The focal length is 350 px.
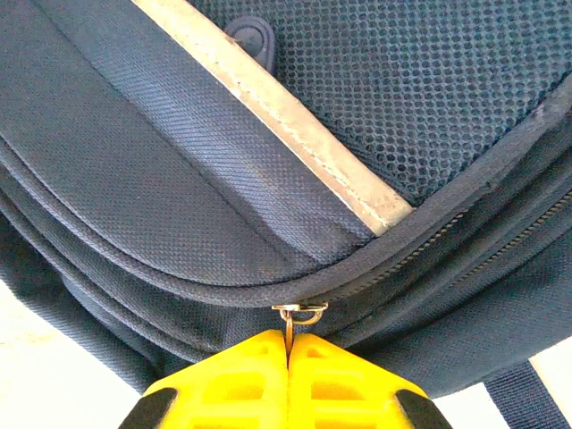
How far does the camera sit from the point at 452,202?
2.98 inches

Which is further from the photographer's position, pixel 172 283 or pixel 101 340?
pixel 101 340

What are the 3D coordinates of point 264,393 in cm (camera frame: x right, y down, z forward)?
(-0.4, 3.2, 6.4)

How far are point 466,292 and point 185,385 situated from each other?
79 millimetres

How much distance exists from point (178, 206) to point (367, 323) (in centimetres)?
6.0

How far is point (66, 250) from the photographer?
0.107m

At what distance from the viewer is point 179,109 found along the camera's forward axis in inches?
3.54

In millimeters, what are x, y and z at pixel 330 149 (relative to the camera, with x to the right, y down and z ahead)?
(10, -15, 79)

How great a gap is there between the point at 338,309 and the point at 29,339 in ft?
0.756

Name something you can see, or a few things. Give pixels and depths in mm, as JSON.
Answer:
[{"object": "backpack", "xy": [179, 179], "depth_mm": 94}]

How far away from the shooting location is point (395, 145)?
0.262 ft

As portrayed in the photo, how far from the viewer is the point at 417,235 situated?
0.252ft

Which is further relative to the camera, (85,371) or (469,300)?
(85,371)

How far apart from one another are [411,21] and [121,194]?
0.280ft

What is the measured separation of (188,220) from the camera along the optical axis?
3.55 inches

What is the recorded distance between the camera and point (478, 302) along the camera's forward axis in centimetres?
10.1

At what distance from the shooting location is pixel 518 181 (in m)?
0.088

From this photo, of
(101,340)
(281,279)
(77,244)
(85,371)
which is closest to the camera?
(281,279)
